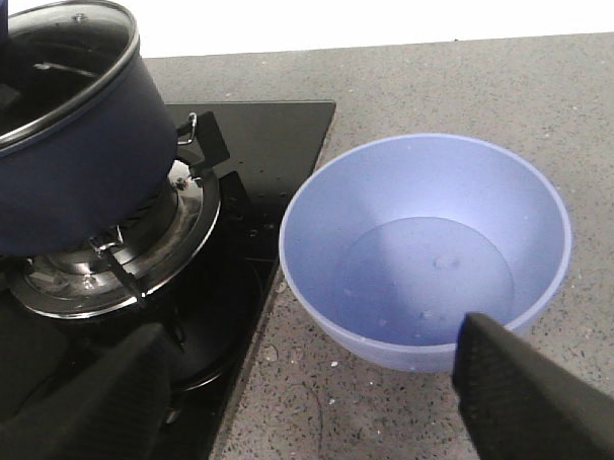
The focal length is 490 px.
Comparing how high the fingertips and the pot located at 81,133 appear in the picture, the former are lower.
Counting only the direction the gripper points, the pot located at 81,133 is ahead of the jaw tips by 6.8 inches.
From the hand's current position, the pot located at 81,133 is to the left.
